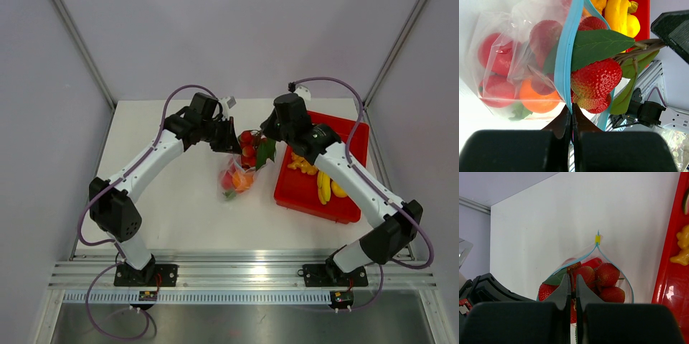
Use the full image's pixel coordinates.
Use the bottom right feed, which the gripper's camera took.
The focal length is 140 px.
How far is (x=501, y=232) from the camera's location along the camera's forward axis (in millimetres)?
682

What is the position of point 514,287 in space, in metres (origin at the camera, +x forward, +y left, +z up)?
(0.602, 0.260, -0.122)

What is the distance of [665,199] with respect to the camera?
0.36m

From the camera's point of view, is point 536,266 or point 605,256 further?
point 536,266

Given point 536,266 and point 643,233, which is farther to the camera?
point 536,266

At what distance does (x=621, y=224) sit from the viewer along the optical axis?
0.41 meters

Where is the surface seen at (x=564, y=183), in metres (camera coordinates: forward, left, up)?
(0.522, 0.040, 0.285)

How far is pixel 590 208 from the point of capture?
18.22 inches

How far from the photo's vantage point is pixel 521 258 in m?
0.60

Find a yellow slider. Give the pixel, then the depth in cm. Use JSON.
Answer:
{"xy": [597, 239], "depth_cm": 43.5}

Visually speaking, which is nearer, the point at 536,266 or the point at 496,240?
the point at 536,266

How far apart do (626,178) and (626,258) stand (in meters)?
0.24

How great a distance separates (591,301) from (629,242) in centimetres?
35.5

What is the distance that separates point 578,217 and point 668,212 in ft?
0.86

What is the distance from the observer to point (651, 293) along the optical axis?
35.8 centimetres

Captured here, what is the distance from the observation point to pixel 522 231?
61.1 cm

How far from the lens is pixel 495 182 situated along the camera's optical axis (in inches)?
22.14

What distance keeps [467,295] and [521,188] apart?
60.5 centimetres
